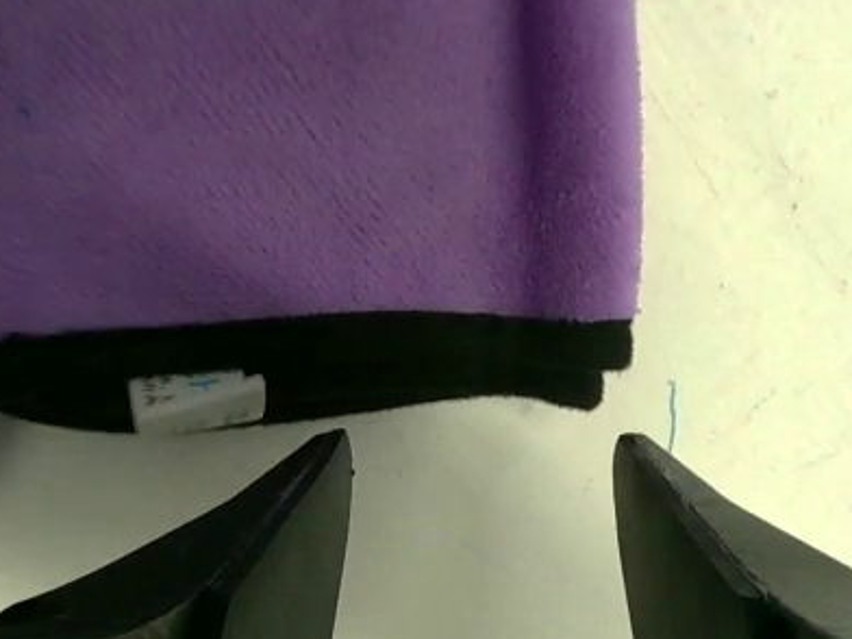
To be placed on the small white label, does the purple cloth at <242, 68> have to go down or up in the frame? down
what sideways direction should the small white label move in to be centred in the image horizontally? right
Say right or left: which way should the purple cloth at <242, 68> move to be centred horizontally in this photo? right
